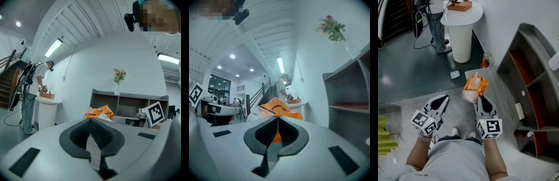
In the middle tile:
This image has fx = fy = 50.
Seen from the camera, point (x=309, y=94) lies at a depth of 108 centimetres.
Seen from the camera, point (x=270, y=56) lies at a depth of 205 centimetres.
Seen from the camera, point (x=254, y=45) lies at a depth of 119 centimetres.
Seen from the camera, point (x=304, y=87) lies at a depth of 142 centimetres.
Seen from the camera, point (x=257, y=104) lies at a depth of 369 centimetres.
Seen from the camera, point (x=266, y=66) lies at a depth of 240 centimetres.
